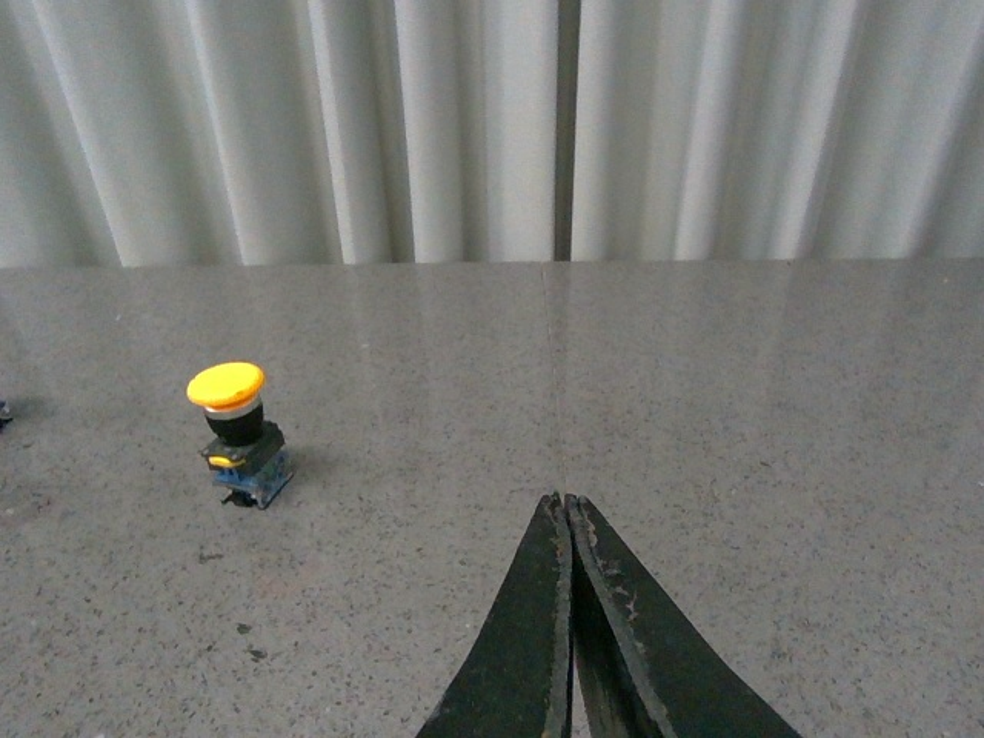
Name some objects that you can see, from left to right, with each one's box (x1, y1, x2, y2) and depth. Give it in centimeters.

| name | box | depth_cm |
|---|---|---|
| white curtain | [0, 0, 984, 266] | 65.4 |
| yellow and black toy figure | [186, 361, 294, 509] | 33.2 |

